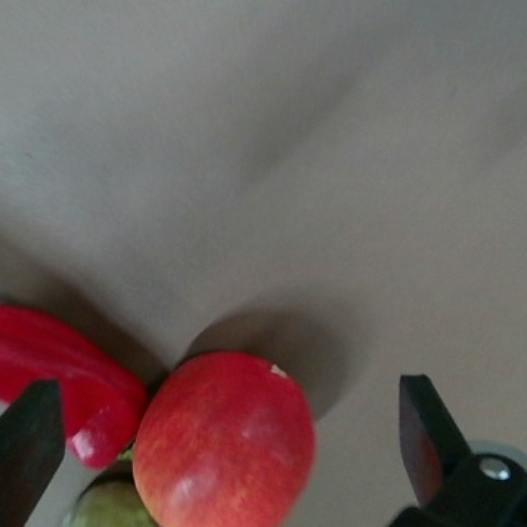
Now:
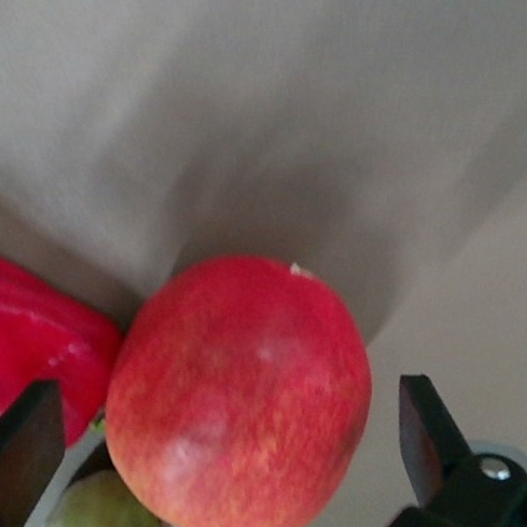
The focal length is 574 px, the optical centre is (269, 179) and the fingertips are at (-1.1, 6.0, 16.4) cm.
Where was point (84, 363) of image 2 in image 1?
[122, 413]
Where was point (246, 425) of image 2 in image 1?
[229, 479]
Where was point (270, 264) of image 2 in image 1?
[258, 364]
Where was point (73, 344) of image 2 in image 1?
[117, 400]
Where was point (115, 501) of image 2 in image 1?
[125, 507]
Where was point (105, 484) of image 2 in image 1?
[117, 491]
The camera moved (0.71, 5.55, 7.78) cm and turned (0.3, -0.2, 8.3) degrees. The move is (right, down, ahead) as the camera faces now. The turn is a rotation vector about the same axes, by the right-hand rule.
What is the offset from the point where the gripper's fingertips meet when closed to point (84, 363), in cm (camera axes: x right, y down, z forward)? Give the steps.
Same point in image 1: (122, 413)
Lens distortion: small
Without the rotation = (122, 413) rotated by (-0.3, 0.2, -8.3) degrees = (159, 435)
Parallax in x = 159 - 84 = 75 px
Pixels from centre = 159 - 269 = -110 px
Depth = (focal length × move right - pixels from centre × move ahead) / parallax = (574 × 0.71 - (-110) × 7.78) / 75 = (407.54 - (-855.8)) / 75 = 1263.34 / 75 = 16.8 cm
Right of the camera = (x - centre x) × depth / focal length = (84 - 269) × 16.8 / 574 = -5.4 cm
Down from the camera = (y - centre y) × depth / focal length = (363 - 179) × 16.8 / 574 = 5.4 cm
Offset = (right, down, depth) - fingertips = (-5.4, 5.4, 16.8) - (-1.1, 6.0, 16.4) = (-4.3, -0.6, 0.4) cm
Between the fingers? maybe
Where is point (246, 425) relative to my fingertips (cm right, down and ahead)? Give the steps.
Same point in image 1: (229, 479)
Lens distortion: small
Without the rotation = (229, 479) rotated by (-0.3, 0.2, -8.3) degrees = (275, 485)
Parallax in y = 485 - 425 = 60 px
Pixels from centre = 485 - 179 = 306 px
Depth = (focal length × move down - pixels from centre × move ahead) / parallax = (574 × 5.55 - 306 × 7.78) / 60 = (3185.7 - 2380.68) / 60 = 805.02 / 60 = 13.4 cm
Right of the camera = (x - centre x) × depth / focal length = (246 - 269) × 13.4 / 574 = -0.5 cm
Down from the camera = (y - centre y) × depth / focal length = (425 - 179) × 13.4 / 574 = 5.7 cm
Offset = (right, down, depth) - fingertips = (-0.5, 5.7, 13.4) - (-1.1, 6.0, 16.4) = (0.6, -0.3, -3.0) cm
Between the fingers? maybe
